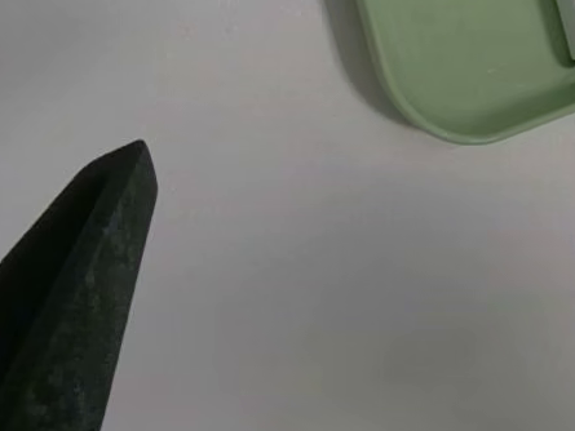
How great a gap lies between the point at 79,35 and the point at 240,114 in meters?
0.048

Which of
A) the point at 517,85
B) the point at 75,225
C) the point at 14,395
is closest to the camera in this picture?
the point at 14,395

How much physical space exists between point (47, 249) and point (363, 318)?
0.184 meters

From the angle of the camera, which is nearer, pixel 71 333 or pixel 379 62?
pixel 71 333

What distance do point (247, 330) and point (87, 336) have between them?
16.9 centimetres

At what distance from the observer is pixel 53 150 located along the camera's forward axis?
236 millimetres

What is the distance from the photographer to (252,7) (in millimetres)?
239

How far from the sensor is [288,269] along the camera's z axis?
26.1 cm

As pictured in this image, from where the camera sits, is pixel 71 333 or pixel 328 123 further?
pixel 328 123

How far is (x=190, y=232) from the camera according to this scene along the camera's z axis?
0.823ft

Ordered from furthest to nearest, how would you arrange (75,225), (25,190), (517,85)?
(517,85), (25,190), (75,225)

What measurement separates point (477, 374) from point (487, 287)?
33 mm

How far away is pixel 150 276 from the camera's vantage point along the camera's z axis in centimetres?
25.2

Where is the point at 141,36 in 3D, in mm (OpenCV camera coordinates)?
(-39, -49, 234)

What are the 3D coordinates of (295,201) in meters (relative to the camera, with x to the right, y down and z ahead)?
(0.003, -0.004, 0.257)

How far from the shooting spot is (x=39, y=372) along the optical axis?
0.083 m

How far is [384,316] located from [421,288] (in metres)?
0.016

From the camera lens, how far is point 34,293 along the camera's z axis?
0.091m

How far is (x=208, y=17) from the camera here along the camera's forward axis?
0.237m

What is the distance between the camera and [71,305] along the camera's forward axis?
0.091m

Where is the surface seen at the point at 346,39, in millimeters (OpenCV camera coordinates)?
(18, -53, 248)
